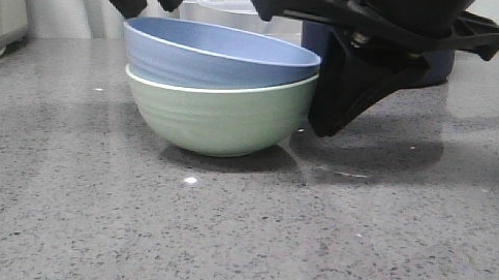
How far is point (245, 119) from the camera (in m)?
0.300
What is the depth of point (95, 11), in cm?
80.4
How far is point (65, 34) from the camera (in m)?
0.745
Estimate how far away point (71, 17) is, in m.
0.736
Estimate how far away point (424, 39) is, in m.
0.256
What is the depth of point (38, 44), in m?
0.751
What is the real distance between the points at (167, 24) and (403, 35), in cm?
19.1
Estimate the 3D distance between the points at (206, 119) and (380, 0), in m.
0.114
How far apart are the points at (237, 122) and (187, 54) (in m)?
0.049
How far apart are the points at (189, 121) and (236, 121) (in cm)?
2.8
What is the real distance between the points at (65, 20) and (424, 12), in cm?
60.6
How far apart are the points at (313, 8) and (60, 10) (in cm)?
58.3
